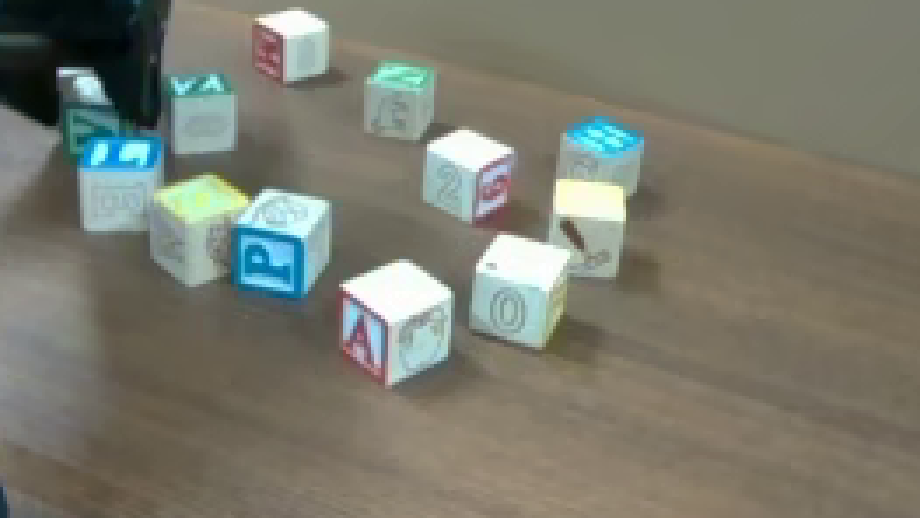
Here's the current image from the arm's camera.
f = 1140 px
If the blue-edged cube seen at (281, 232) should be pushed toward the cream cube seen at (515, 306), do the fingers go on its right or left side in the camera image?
Left.
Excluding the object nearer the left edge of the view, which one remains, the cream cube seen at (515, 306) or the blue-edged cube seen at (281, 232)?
The cream cube.
